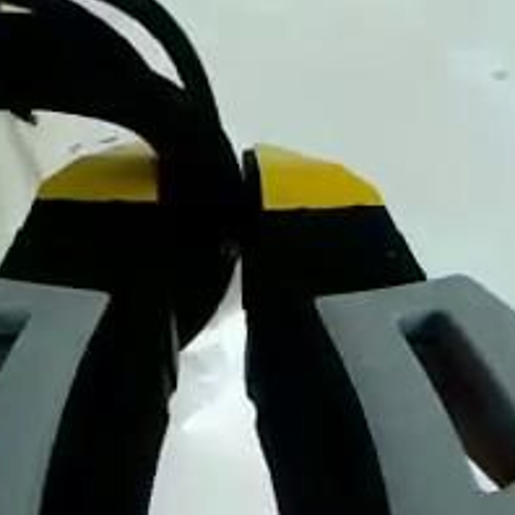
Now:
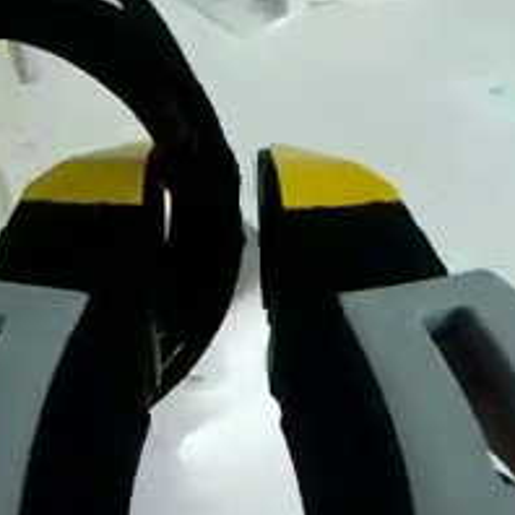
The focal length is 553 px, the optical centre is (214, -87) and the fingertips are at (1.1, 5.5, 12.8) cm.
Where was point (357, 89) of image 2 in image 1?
[370, 56]
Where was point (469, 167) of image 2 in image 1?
[467, 152]
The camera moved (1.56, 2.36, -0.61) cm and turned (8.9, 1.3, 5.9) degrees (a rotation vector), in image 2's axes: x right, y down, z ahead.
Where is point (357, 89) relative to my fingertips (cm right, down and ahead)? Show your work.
Same point in image 1: (370, 56)
Lens distortion: too large to triangulate
Depth by eye ≈ 36.8 cm
Right of the camera ≈ 10.1 cm
Down from the camera ≈ 12.5 cm
Offset = (right, down, depth) - fingertips = (10.1, 12.5, 36.8) - (1.1, 5.5, 12.8) = (9.0, 7.0, 24.0) cm
Would the fingertips close on that exact spot? no
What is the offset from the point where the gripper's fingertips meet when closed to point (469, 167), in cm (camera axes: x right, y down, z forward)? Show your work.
Same point in image 1: (467, 152)
Lens distortion: too large to triangulate
Depth by eye ≈ 27.2 cm
Right of the camera ≈ 14.8 cm
Down from the camera ≈ 14.8 cm
Offset = (right, down, depth) - fingertips = (14.8, 14.8, 27.2) - (1.1, 5.5, 12.8) = (13.7, 9.3, 14.4) cm
Would the fingertips close on that exact spot? no
